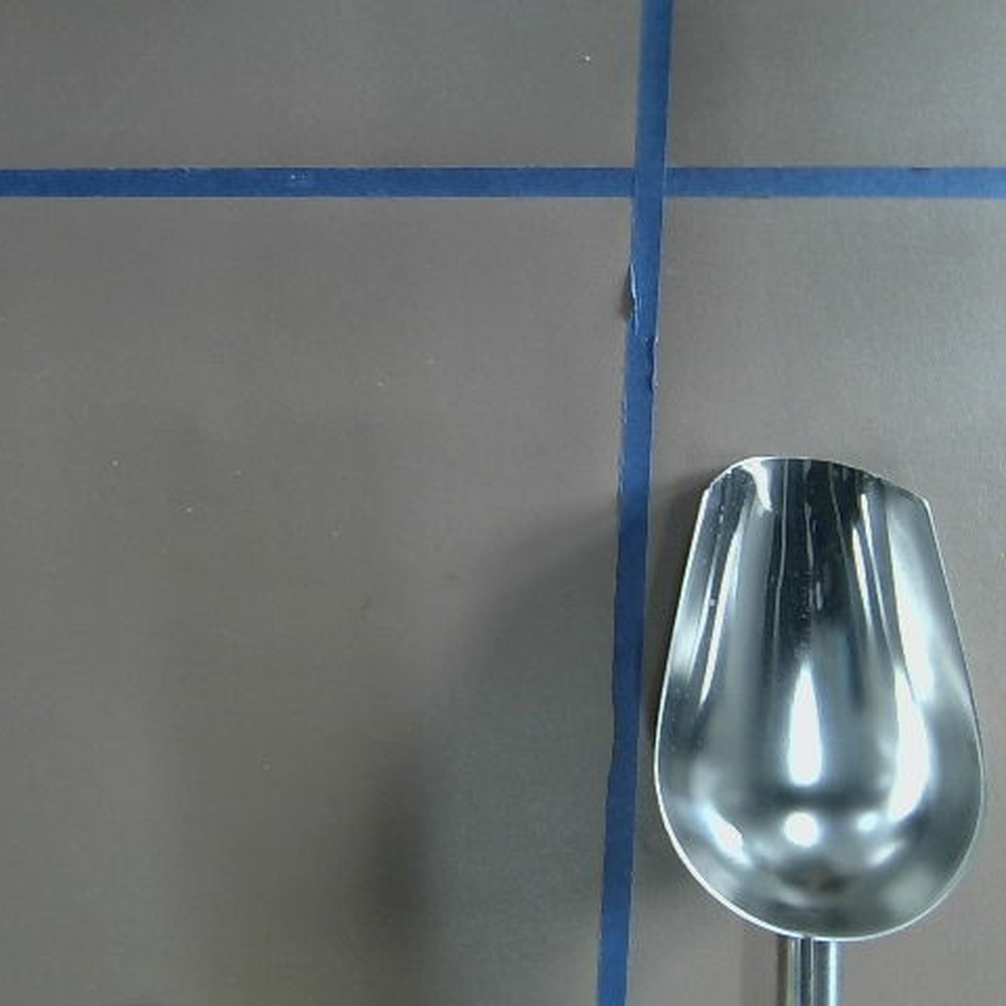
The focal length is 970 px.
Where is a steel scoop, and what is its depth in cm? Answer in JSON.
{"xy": [816, 711], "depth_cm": 31.3}
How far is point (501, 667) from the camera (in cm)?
34.1
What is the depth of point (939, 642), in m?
0.307
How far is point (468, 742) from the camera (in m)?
0.344
